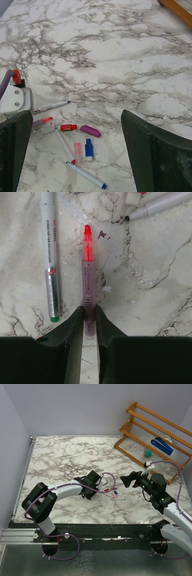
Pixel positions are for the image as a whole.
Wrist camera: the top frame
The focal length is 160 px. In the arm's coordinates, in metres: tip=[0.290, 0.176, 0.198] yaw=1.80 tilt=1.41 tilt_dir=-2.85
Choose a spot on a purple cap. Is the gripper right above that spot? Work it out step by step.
Purple cap: pixel (90, 131)
Where the gripper would land: (114, 151)
Error right in the picture: about -0.042 m
Error up in the picture: about 0.040 m
Picture right, in the arm's axes = (cos(yaw), sin(yaw)) = (cos(1.80), sin(1.80)) = (-0.227, 0.974)
Picture up, in the arm's axes = (-sin(yaw), cos(yaw)) = (-0.974, -0.227)
Move = error right * picture right + error up * picture up = -0.042 * (-0.227, 0.974) + 0.040 * (-0.974, -0.227) = (-0.029, -0.050) m
Goal = tip + move = (0.290, 0.176) + (-0.029, -0.050) = (0.261, 0.126) m
Distance to move = sqrt((-0.029)^2 + (-0.050)^2) = 0.058 m
Lined up (within 0.02 m)? 0.058 >= 0.02, so no
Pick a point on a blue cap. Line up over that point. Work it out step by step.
Blue cap: pixel (89, 149)
Where the gripper would land: (114, 151)
Error right in the picture: about -0.046 m
Error up in the picture: about 0.005 m
Picture right, in the arm's axes = (cos(yaw), sin(yaw)) = (cos(1.80), sin(1.80)) = (-0.227, 0.974)
Picture up, in the arm's axes = (-sin(yaw), cos(yaw)) = (-0.974, -0.227)
Move = error right * picture right + error up * picture up = -0.046 * (-0.227, 0.974) + 0.005 * (-0.974, -0.227) = (0.006, -0.046) m
Goal = tip + move = (0.290, 0.176) + (0.006, -0.046) = (0.296, 0.130) m
Distance to move = sqrt(0.006^2 + (-0.046)^2) = 0.046 m
Lined up already (within 0.02 m)? 0.046 >= 0.02, so no
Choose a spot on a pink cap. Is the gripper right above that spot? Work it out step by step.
Pink cap: pixel (77, 150)
Where the gripper would land: (114, 151)
Error right in the picture: about -0.069 m
Error up in the picture: about 0.006 m
Picture right, in the arm's axes = (cos(yaw), sin(yaw)) = (cos(1.80), sin(1.80)) = (-0.227, 0.974)
Picture up, in the arm's axes = (-sin(yaw), cos(yaw)) = (-0.974, -0.227)
Move = error right * picture right + error up * picture up = -0.069 * (-0.227, 0.974) + 0.006 * (-0.974, -0.227) = (0.010, -0.069) m
Goal = tip + move = (0.290, 0.176) + (0.010, -0.069) = (0.300, 0.107) m
Distance to move = sqrt(0.010^2 + (-0.069)^2) = 0.070 m
Lined up (within 0.02 m)? 0.070 >= 0.02, so no
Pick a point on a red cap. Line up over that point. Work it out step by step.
Red cap: pixel (69, 127)
Where the gripper would land: (114, 151)
Error right in the picture: about -0.086 m
Error up in the picture: about 0.052 m
Picture right, in the arm's axes = (cos(yaw), sin(yaw)) = (cos(1.80), sin(1.80)) = (-0.227, 0.974)
Picture up, in the arm's axes = (-sin(yaw), cos(yaw)) = (-0.974, -0.227)
Move = error right * picture right + error up * picture up = -0.086 * (-0.227, 0.974) + 0.052 * (-0.974, -0.227) = (-0.031, -0.096) m
Goal = tip + move = (0.290, 0.176) + (-0.031, -0.096) = (0.259, 0.080) m
Distance to move = sqrt((-0.031)^2 + (-0.096)^2) = 0.101 m
Lined up already (within 0.02 m)? 0.101 >= 0.02, so no
